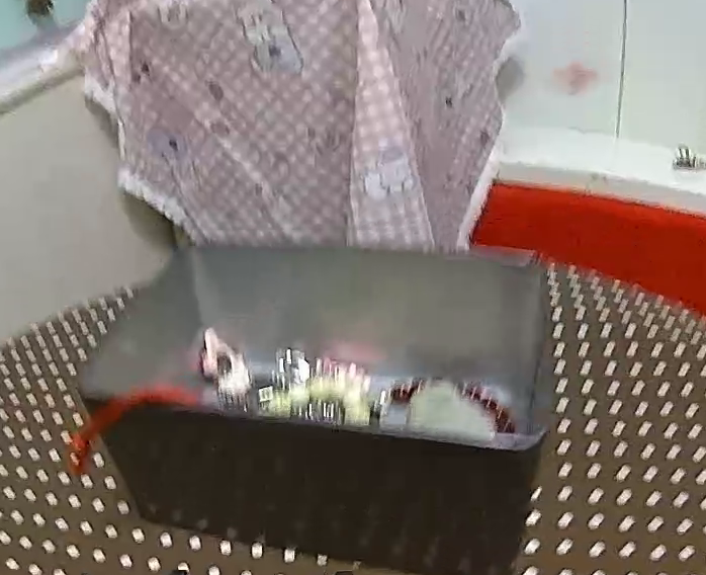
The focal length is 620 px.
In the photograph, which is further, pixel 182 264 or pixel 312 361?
pixel 312 361

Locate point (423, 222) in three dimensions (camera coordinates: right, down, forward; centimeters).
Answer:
(10.2, -9.7, 90.7)

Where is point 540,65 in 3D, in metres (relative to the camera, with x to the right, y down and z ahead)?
(0.470, -0.565, 1.441)

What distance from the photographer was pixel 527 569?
0.189 m

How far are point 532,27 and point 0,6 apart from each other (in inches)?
44.91

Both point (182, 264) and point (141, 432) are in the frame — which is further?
point (182, 264)

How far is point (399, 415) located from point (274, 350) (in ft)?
0.207

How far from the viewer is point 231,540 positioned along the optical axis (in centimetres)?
20.2

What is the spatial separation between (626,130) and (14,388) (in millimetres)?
1518

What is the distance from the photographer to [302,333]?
26.2 cm

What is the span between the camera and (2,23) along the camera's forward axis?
85.0 cm

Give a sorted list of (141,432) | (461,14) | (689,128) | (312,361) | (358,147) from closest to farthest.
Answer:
(141,432) < (312,361) < (358,147) < (461,14) < (689,128)

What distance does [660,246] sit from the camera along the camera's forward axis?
121.5cm

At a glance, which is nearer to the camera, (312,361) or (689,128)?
(312,361)

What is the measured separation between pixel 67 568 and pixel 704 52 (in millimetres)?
1599

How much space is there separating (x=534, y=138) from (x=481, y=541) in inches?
55.08

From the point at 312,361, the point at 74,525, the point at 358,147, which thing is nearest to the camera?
the point at 74,525

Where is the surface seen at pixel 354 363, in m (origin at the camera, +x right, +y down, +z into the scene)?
(0.001, 0.032, 0.264)

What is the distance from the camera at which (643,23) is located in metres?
1.290

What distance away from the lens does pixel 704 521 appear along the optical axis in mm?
196

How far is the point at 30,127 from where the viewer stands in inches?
32.84

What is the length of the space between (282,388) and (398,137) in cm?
65.5

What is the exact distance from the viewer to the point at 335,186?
947 millimetres
